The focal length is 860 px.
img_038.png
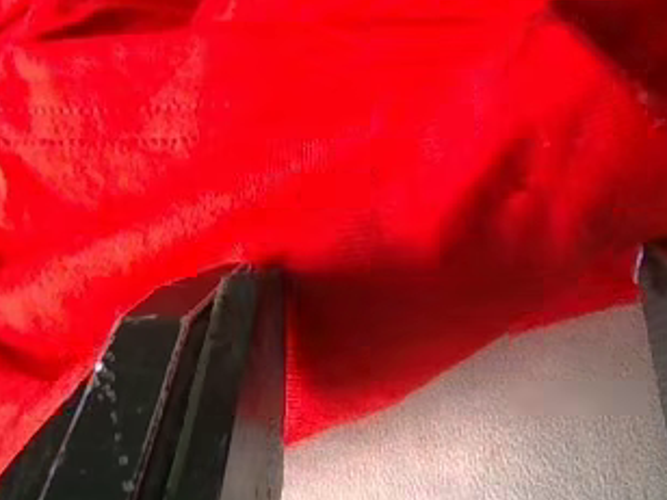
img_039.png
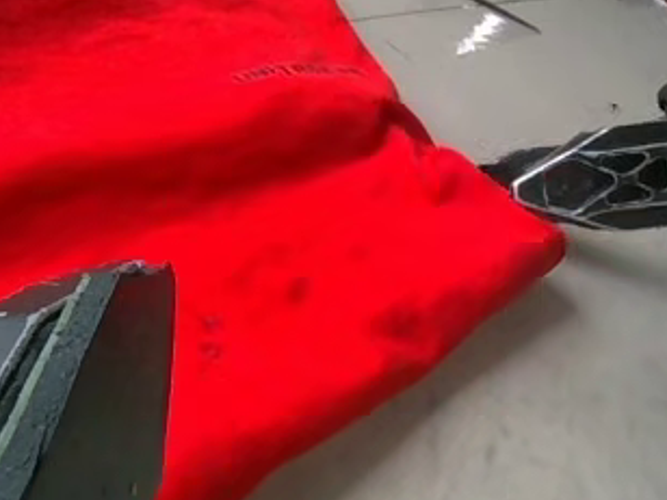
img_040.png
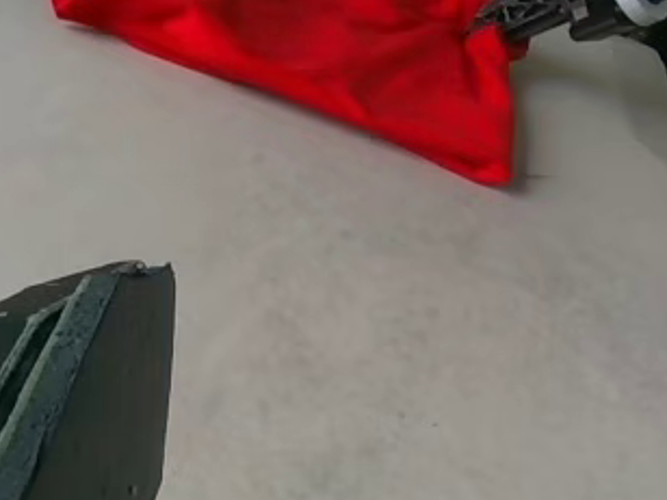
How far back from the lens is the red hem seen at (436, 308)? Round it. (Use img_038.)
about 9 centimeters
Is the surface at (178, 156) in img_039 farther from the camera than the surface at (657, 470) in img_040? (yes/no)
no
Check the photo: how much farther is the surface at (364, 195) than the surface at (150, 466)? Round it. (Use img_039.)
about 16 centimeters
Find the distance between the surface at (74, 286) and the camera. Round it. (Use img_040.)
about 8 centimeters
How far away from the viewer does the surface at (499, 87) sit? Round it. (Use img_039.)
about 38 centimeters
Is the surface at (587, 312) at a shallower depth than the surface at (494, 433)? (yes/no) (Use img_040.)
no
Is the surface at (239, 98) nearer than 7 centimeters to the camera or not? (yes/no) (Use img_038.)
no
